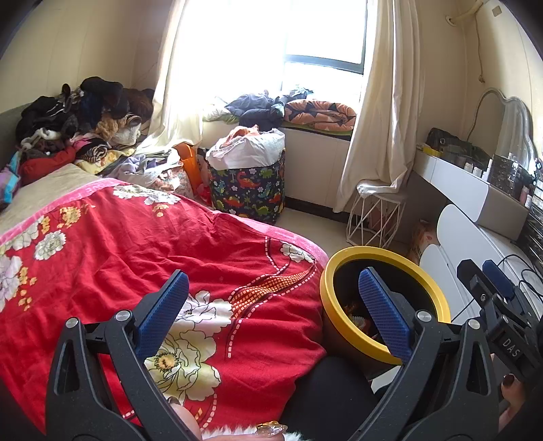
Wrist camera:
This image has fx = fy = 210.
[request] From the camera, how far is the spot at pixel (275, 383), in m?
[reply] About 0.177 m.
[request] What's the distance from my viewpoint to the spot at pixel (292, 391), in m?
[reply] 0.183 m.
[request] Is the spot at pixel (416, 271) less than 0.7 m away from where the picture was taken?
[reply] Yep.
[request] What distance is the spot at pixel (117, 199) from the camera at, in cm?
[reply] I'd estimate 48.0 cm.
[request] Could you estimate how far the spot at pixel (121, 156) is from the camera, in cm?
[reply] It's roughly 132.0 cm from the lens.
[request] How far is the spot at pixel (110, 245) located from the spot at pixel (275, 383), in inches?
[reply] I get 15.0 in.
